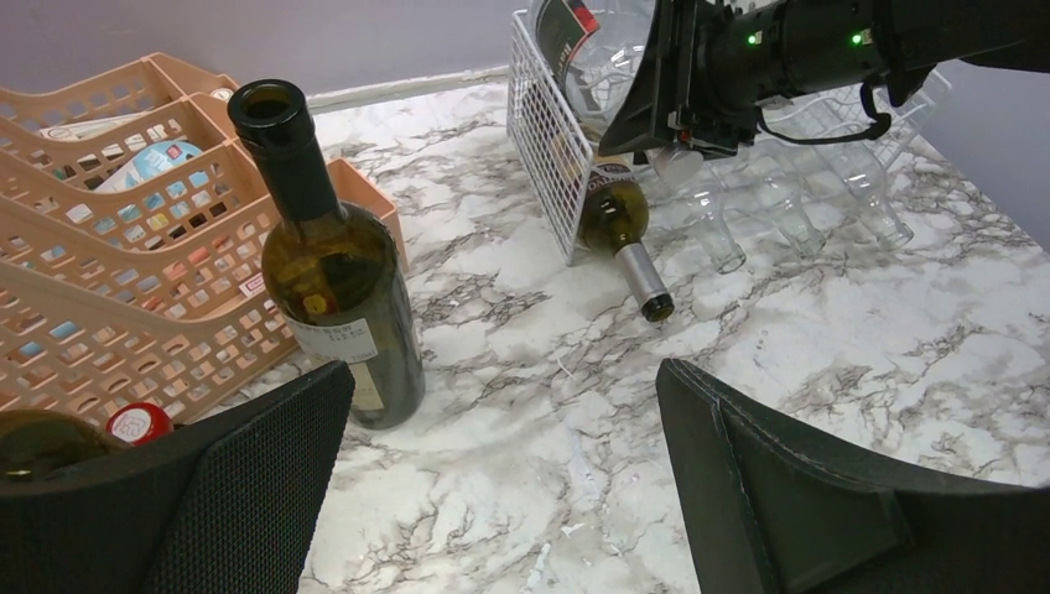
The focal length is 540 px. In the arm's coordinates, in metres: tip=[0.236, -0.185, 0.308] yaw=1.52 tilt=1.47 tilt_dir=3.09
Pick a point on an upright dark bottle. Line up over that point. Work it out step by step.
Upright dark bottle: at (334, 272)
Spot straight below the gripper: (486, 553)
Error right in the picture ≈ -0.085 m
Error up in the picture ≈ 0.099 m
Picture right, in the arm's axes = (cos(yaw), sin(yaw)) = (cos(1.52), sin(1.52)) = (0.051, 0.999)
Picture up, in the arm's axes = (-sin(yaw), cos(yaw)) = (-0.999, 0.051)
Move = error right * picture right + error up * picture up = -0.085 * (0.051, 0.999) + 0.099 * (-0.999, 0.051) = (-0.103, -0.080) m
Target = tip + move = (0.236, -0.185) + (-0.103, -0.080) = (0.133, -0.265) m
Distance to move = sqrt((-0.103)^2 + (-0.080)^2) = 0.130 m
Already lined up (within 0.02 m)? 0.130 >= 0.02, so no
